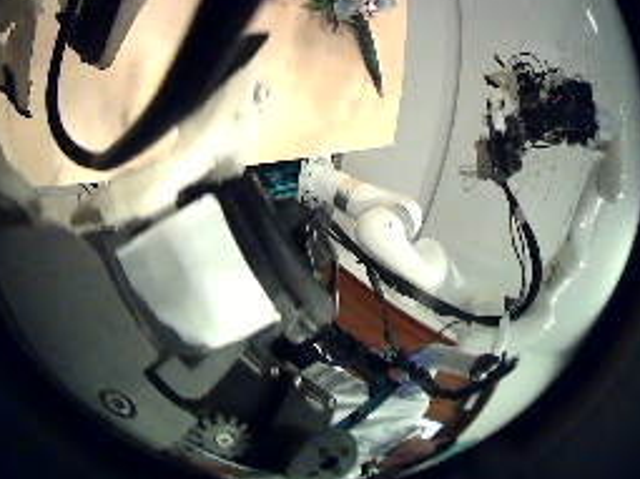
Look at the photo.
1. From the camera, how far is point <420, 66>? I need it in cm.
The camera is separated from point <420, 66> by 72.2 centimetres.
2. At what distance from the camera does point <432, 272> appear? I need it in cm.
The image puts point <432, 272> at a depth of 33.7 centimetres.
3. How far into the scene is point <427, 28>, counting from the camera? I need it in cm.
Point <427, 28> is at a depth of 54.2 centimetres.
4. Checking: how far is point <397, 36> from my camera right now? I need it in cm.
The z-distance from the camera to point <397, 36> is 38.4 centimetres.
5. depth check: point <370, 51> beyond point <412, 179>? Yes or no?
No.
